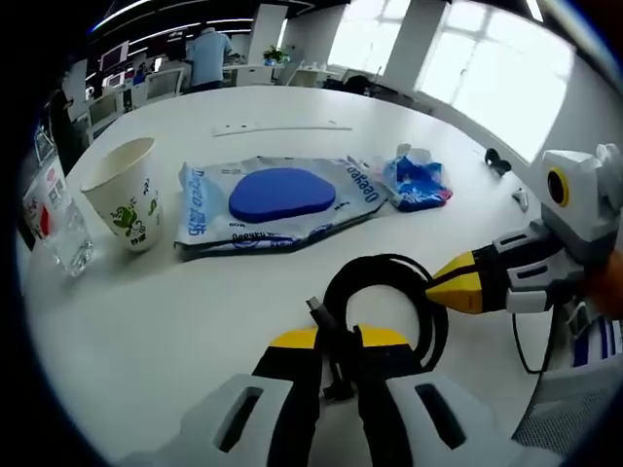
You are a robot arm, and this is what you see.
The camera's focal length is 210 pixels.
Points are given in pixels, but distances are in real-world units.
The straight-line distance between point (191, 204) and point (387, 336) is 7in.
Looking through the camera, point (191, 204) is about 6in away.
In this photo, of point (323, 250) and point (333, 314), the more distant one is point (323, 250).
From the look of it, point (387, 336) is 3in from the camera.
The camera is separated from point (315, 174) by 9in.
